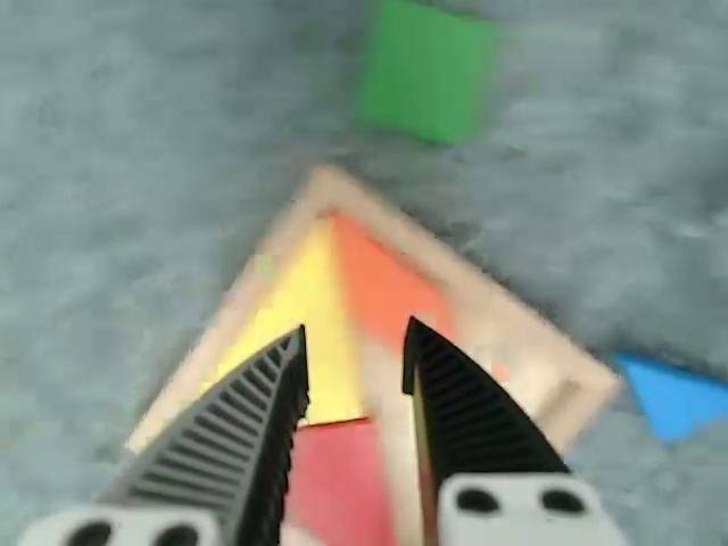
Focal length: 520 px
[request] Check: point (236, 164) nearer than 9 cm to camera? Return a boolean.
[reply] false
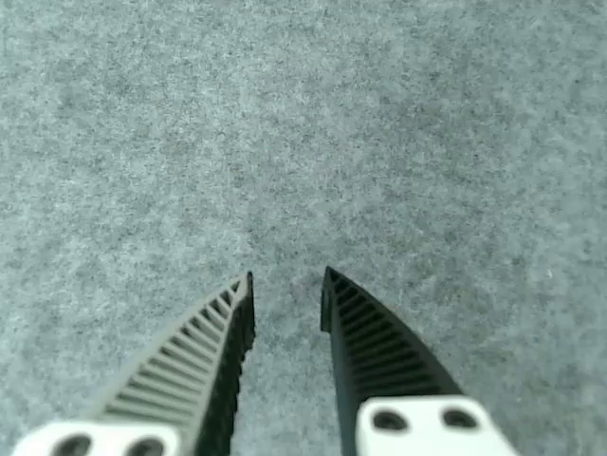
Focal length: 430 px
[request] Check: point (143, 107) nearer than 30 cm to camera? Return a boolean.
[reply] true
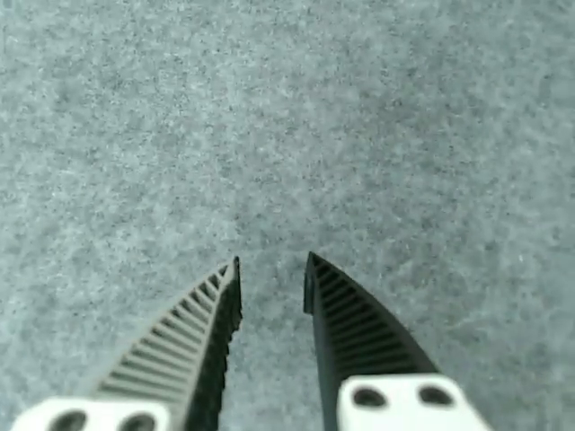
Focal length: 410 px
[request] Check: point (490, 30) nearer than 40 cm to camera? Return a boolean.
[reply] true
